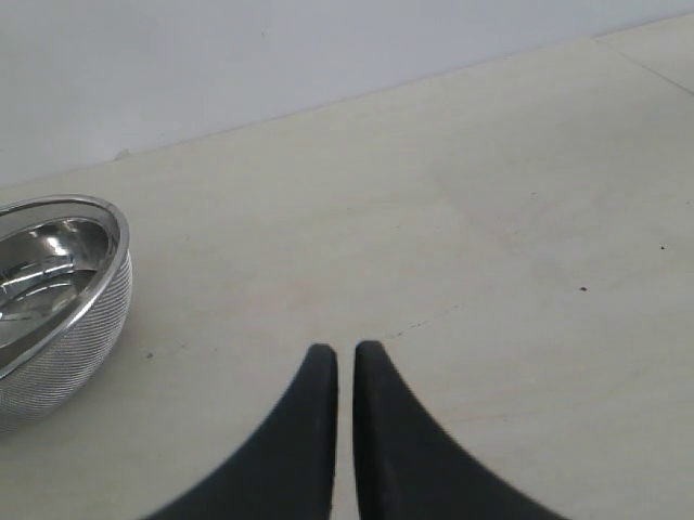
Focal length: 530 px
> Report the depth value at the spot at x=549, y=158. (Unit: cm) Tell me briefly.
Looks like 46.7 centimeters.
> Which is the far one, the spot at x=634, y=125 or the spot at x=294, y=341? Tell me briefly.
The spot at x=634, y=125, by depth.
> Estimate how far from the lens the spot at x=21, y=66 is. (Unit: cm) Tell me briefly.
Estimated at 57.7 centimeters.
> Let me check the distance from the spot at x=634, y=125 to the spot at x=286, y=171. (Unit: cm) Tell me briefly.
Straight line: 32.7 centimeters.
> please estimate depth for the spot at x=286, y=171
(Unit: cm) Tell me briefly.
Depth: 55.0 centimeters.
